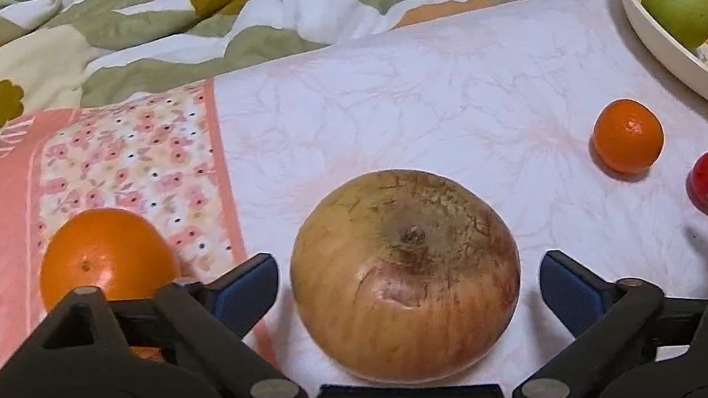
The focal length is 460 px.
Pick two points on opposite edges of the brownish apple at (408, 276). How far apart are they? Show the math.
Actual size: about 6.8 cm
Edges: (289, 276), (520, 276)
Size in pixels = 520 - 289 = 231 px
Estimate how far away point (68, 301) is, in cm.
7.8
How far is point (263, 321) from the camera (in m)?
0.16
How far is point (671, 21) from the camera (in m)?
0.25
